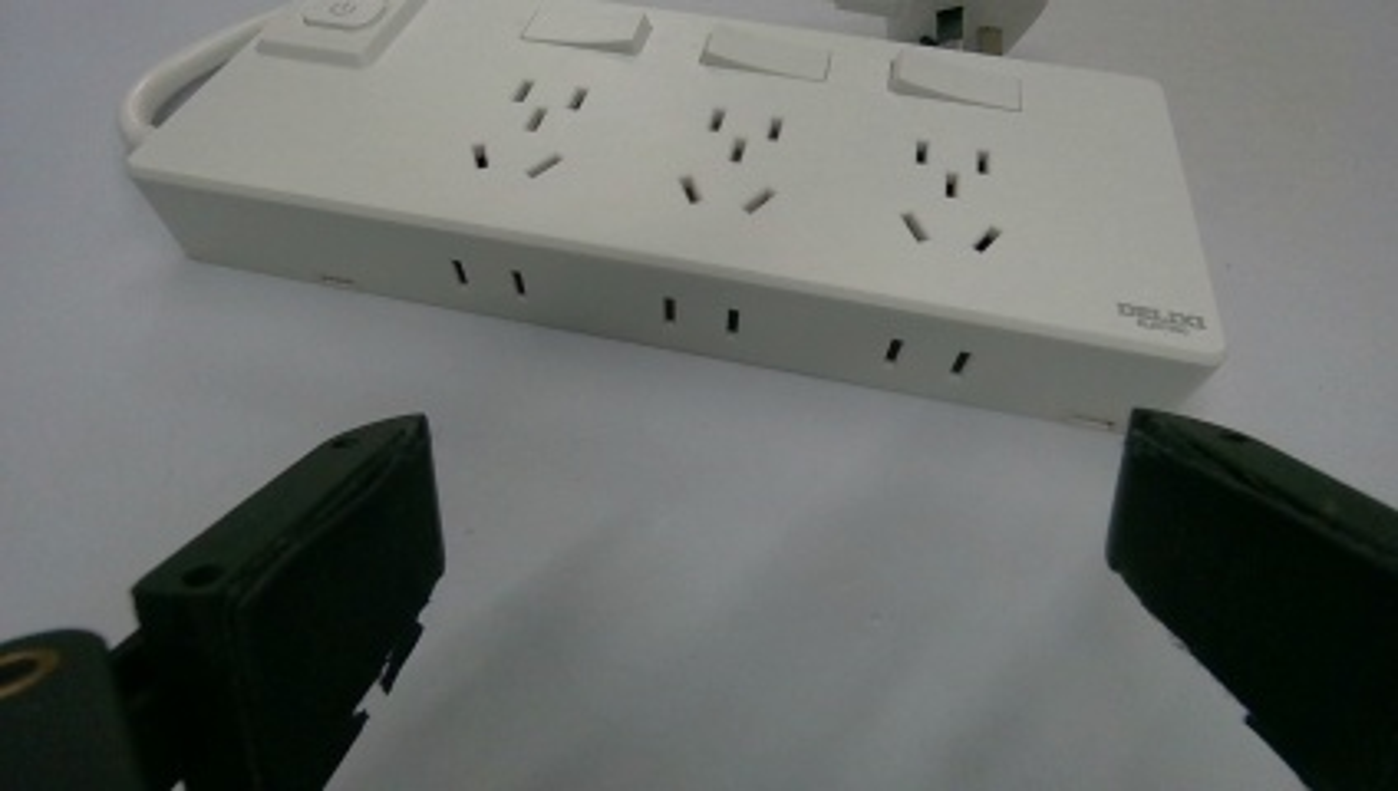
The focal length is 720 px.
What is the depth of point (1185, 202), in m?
0.144
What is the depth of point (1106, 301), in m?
0.129
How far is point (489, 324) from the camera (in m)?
0.154
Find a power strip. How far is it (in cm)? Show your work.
Position in the image: (885, 215)
Opposite edges: (195, 93), (1205, 268)
Span in pixels = √((1205 − 195)² + (268 − 93)²) = 1025 px
Actual span ≈ 21.3 cm
Depth = focal length × actual span / span in pixels = 720 × 21.3 / 1025 = 15.0 cm
